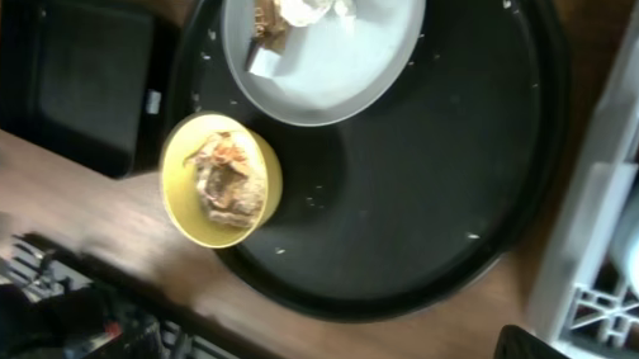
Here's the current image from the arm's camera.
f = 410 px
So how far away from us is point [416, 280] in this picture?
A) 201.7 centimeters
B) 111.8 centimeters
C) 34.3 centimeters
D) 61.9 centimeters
C

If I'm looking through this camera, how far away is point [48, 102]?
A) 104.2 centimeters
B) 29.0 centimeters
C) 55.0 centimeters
C

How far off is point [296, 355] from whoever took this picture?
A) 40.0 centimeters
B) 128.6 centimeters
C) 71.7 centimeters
A

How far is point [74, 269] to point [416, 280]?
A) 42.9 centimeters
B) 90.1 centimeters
A

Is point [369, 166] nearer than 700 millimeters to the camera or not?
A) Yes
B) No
A

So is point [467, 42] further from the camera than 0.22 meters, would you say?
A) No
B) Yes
B

